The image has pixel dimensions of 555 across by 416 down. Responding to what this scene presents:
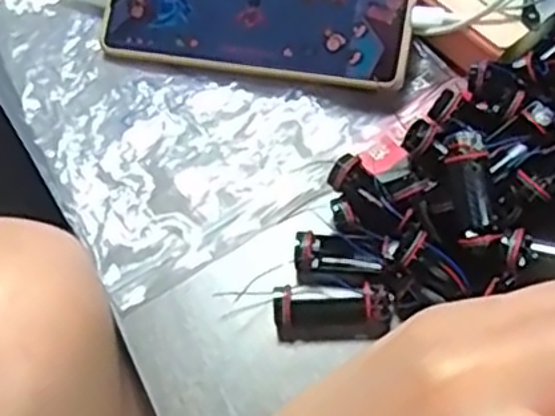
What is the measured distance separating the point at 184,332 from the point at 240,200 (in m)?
0.07

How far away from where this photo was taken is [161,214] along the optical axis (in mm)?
386

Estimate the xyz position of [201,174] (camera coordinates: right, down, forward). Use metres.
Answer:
(-0.036, -0.016, 0.394)

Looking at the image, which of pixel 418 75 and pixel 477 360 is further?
pixel 418 75

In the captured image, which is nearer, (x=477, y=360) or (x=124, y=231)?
(x=477, y=360)

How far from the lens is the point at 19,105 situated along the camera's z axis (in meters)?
0.42

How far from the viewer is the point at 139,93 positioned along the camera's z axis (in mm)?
423

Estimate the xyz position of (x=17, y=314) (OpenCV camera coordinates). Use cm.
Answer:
(-9.9, 4.0, 31.9)

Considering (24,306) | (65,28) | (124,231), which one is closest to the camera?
(24,306)

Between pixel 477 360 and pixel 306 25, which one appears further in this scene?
pixel 306 25

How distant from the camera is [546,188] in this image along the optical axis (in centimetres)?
32.3

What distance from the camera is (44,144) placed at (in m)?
0.41

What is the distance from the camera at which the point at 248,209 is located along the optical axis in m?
0.38

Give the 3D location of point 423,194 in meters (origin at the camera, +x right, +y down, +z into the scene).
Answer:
(0.062, -0.006, 0.344)

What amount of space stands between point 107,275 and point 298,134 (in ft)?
0.37

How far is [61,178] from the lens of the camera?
39.7cm

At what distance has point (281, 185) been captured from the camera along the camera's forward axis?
387 mm

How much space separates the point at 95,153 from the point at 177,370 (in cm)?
11.8

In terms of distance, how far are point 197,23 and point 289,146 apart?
0.278ft

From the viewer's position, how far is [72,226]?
38.7cm

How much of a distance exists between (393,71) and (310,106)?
4.6 centimetres

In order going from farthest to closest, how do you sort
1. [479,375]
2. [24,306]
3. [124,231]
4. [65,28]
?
[65,28]
[124,231]
[24,306]
[479,375]

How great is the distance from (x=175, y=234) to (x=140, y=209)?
21 mm
